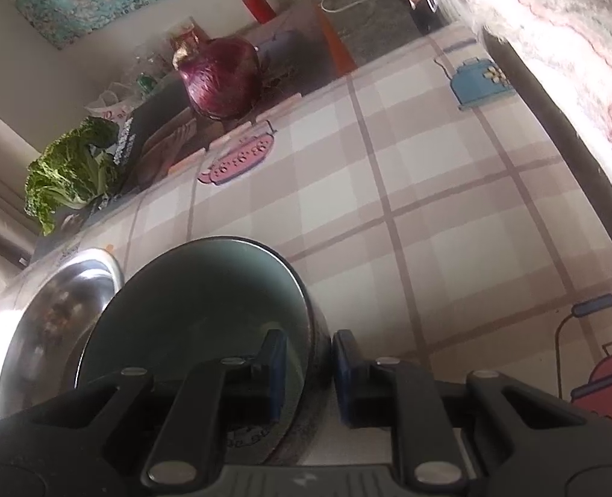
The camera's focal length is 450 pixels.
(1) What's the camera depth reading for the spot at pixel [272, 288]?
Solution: 16.7cm
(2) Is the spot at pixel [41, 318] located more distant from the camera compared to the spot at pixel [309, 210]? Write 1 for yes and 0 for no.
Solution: 1
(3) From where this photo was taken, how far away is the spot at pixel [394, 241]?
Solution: 22.8cm
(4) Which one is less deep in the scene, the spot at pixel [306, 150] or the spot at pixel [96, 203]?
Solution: the spot at pixel [306, 150]
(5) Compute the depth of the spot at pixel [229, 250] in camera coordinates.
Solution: 17.1cm
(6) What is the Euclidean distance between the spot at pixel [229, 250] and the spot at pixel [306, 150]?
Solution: 15.4cm
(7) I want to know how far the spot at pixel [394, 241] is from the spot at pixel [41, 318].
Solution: 28.3cm
